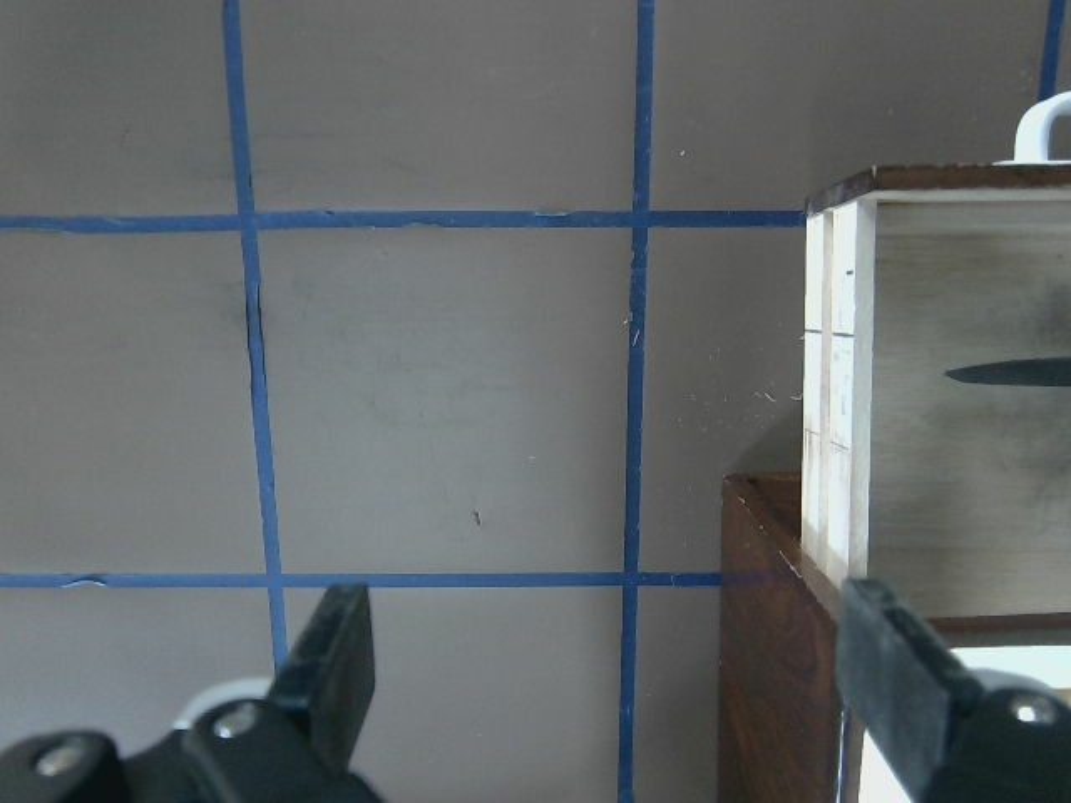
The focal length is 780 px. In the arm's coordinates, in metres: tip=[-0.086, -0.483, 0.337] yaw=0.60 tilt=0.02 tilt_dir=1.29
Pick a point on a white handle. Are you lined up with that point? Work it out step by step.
White handle: at (1035, 126)
Where the gripper would land: (570, 359)
Error right in the picture ~ 0.196 m
Error up in the picture ~ 0.117 m
Picture right, in the arm's axes = (cos(yaw), sin(yaw)) = (cos(0.60), sin(0.60)) = (0.825, 0.565)
Picture up, in the arm's axes = (-sin(yaw), cos(yaw)) = (-0.565, 0.825)
Move = error right * picture right + error up * picture up = 0.196 * (0.825, 0.565) + 0.117 * (-0.565, 0.825) = (0.096, 0.207) m
Goal = tip + move = (-0.086, -0.483) + (0.096, 0.207) = (0.010, -0.276) m
Length of the move = sqrt(0.096**2 + 0.207**2) = 0.228 m
Lined up (within 0.02 m)? 0.228 >= 0.02, so no
